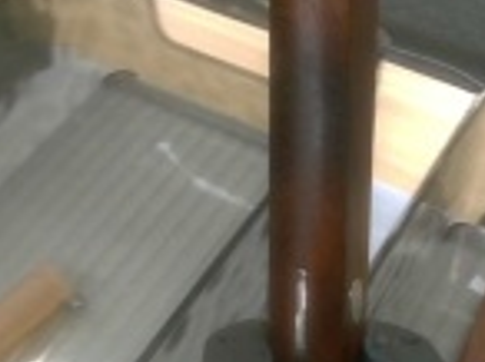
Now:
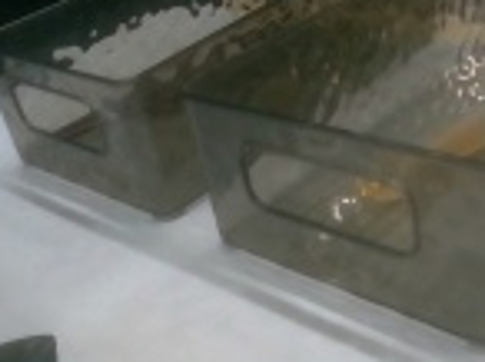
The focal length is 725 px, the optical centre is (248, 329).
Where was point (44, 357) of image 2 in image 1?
on the gripper
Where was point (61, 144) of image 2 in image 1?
out of view
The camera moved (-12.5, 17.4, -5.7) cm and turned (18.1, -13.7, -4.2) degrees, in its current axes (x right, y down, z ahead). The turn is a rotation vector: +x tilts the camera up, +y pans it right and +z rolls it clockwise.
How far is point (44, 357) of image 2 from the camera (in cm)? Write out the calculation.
Match in image 1: it moves with the camera, so can't triangulate
Estimated depth ≈ 8.8 cm
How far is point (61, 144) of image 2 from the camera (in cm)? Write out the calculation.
Match in image 1: out of view, so can't triangulate
Estimated depth ≈ 39.8 cm
